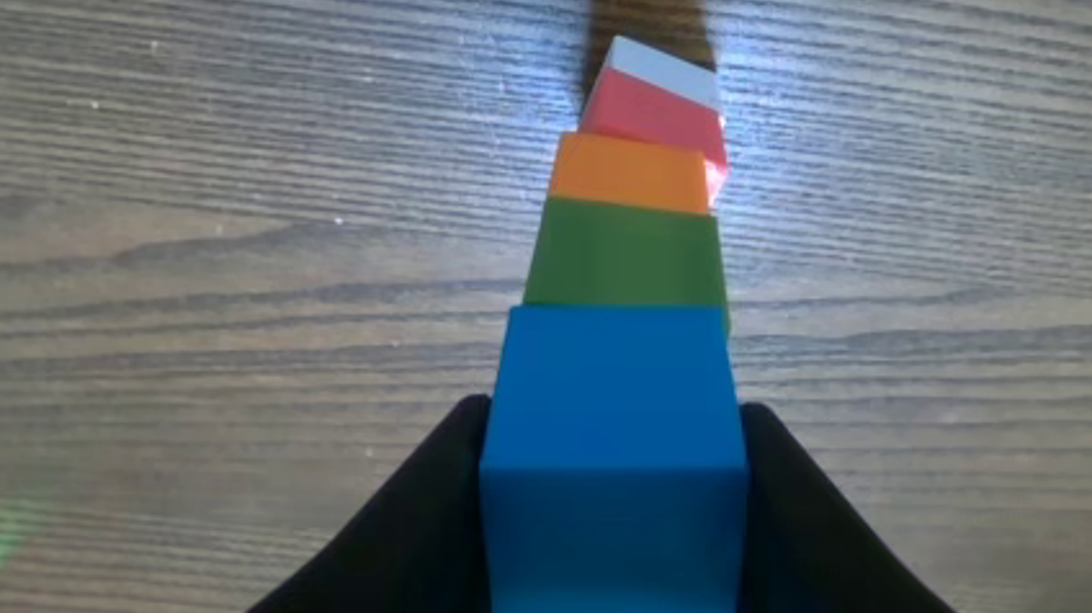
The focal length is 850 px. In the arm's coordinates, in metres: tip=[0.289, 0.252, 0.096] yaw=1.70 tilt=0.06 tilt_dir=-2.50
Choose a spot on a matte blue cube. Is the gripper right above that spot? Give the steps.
Matte blue cube: at (611, 446)
Spot straight below the gripper: (621, 442)
Error right in the picture: about 0.000 m
Error up in the picture: about 0.013 m
Picture right, in the arm's axes = (cos(yaw), sin(yaw)) = (cos(1.70), sin(1.70)) = (-0.129, 0.992)
Picture up, in the arm's axes = (-sin(yaw), cos(yaw)) = (-0.992, -0.129)
Move = error right * picture right + error up * picture up = 0.000 * (-0.129, 0.992) + 0.013 * (-0.992, -0.129) = (-0.013, -0.002) m
New position = tip + move = (0.289, 0.252) + (-0.013, -0.002) = (0.276, 0.250) m
Distance to move = sqrt((-0.013)^2 + (-0.002)^2) = 0.013 m
Lined up (within 0.02 m)? 0.013 < 0.02, so yes
